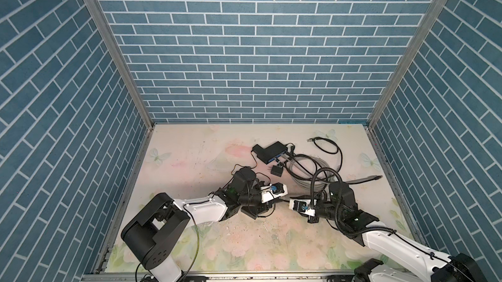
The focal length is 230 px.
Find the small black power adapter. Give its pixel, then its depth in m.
(276, 170), 1.037 m
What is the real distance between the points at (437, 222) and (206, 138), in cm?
101.3
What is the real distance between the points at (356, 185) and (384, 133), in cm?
36.6
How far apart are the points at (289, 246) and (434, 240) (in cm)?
53.8
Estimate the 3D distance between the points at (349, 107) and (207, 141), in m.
0.748
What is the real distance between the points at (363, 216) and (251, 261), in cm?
40.9
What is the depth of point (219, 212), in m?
0.631
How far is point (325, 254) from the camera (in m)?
0.828
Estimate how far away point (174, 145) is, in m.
1.152
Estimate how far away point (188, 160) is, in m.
1.090
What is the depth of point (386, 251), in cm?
55.2
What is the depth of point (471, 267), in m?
0.432
